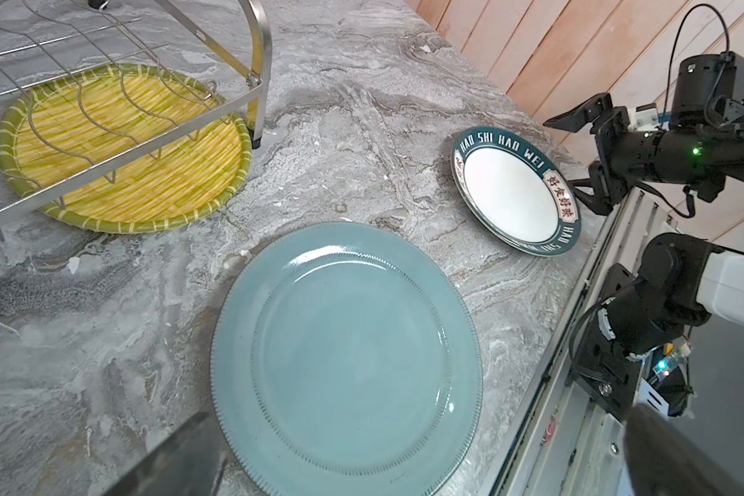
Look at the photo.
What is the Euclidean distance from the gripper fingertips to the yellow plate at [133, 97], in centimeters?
42.1 centimeters
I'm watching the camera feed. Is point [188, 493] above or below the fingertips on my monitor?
Below
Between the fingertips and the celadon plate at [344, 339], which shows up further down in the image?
The fingertips
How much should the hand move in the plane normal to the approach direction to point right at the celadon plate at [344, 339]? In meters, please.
0.060 meters left; 0.166 meters down
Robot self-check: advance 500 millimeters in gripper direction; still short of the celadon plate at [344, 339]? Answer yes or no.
No
